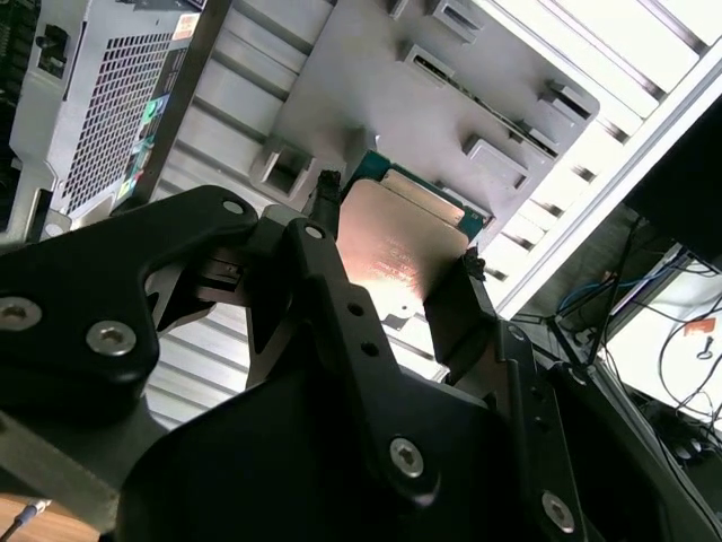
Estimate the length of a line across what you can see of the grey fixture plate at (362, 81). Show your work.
Physical span ~ 21.4 cm
Opposite edges: (317, 42), (552, 165)
Span in pixels = sqrt((552 - 317)**2 + (165 - 42)**2) = 265 px
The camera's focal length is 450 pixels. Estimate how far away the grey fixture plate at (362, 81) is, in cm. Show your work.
Distance from the camera = focal length * physical span / span in pixels = 450 * 21.4 / 265 = 36.3 cm
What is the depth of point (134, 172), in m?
0.348
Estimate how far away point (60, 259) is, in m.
0.070
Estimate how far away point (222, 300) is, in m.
0.105
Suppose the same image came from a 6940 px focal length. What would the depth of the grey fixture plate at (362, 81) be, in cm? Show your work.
Distance from the camera = focal length * physical span / span in pixels = 6940 * 21.4 / 265 = 560.4 cm
